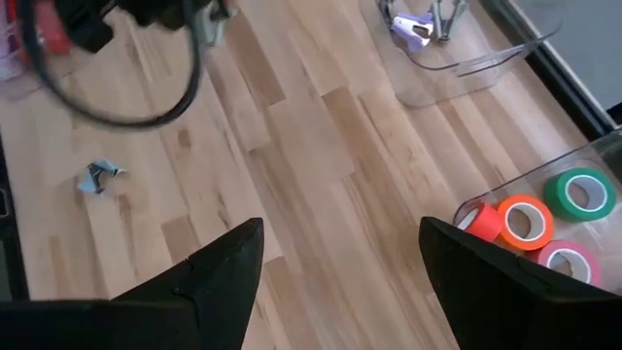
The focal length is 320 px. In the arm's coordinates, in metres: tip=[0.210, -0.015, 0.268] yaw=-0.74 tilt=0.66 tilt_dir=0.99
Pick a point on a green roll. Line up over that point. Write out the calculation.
Green roll: at (586, 178)
Spot straight below the gripper: (355, 258)
Offset right in the image ≈ 0.265 m
Offset up in the image ≈ 0.085 m
Image right, in the arm's axes = (cos(yaw), sin(yaw)) = (cos(-0.74), sin(-0.74)) = (0.738, -0.674)
Image up, in the arm's axes = (-sin(yaw), cos(yaw)) = (0.674, 0.738)
Move = offset right × image right + offset up × image up = 0.265 × (0.738, -0.674) + 0.085 × (0.674, 0.738) = (0.253, -0.116) m
New position = tip + move = (0.210, -0.015) + (0.253, -0.116) = (0.463, -0.131) m
Length of the move = √(0.253² + (-0.116)²) = 0.278 m
Lined up already (within 0.02 m)? 0.278 ≥ 0.02, so no
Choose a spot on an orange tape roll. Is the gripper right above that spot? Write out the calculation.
Orange tape roll: at (523, 203)
Spot straight below the gripper: (355, 258)
Offset right in the image ≈ 0.190 m
Offset up in the image ≈ 0.057 m
Image right, in the arm's axes = (cos(yaw), sin(yaw)) = (cos(-0.74), sin(-0.74)) = (0.738, -0.674)
Image up, in the arm's axes = (-sin(yaw), cos(yaw)) = (0.674, 0.738)
Move = offset right × image right + offset up × image up = 0.190 × (0.738, -0.674) + 0.057 × (0.674, 0.738) = (0.179, -0.086) m
New position = tip + move = (0.210, -0.015) + (0.179, -0.086) = (0.389, -0.101) m
Length of the move = √(0.179² + (-0.086)²) = 0.199 m
Lined up (within 0.02 m)? 0.199 ≥ 0.02, so no
